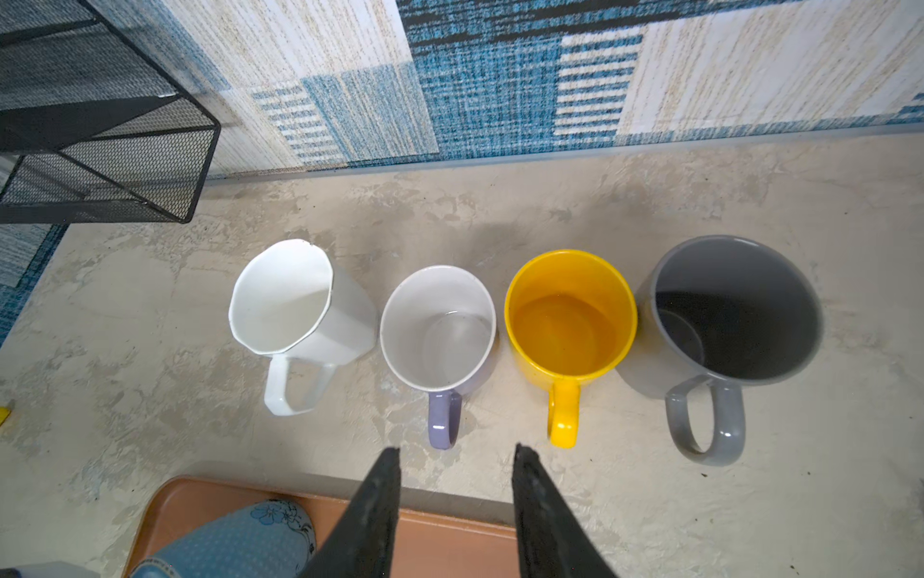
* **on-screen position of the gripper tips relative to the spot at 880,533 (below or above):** above
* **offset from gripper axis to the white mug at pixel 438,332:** 1.5 centimeters left, 9.4 centimeters down
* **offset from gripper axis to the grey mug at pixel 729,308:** 19.1 centimeters right, 2.7 centimeters down
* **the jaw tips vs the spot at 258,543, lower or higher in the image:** higher
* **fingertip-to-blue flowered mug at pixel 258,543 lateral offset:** 13.8 centimeters left
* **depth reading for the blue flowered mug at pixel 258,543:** 22.9 centimeters
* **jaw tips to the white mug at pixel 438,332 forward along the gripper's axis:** 20.4 centimeters
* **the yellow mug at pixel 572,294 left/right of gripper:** right
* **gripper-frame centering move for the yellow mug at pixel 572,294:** 9.9 centimeters right, 4.0 centimeters down
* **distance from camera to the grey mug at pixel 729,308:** 22.4 centimeters
